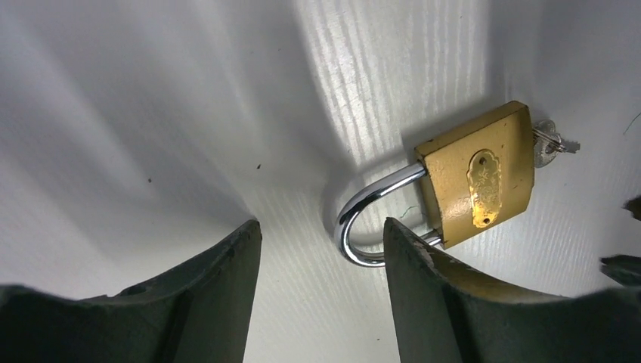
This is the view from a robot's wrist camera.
The padlock is on the left or the right of the end effector?
=> right
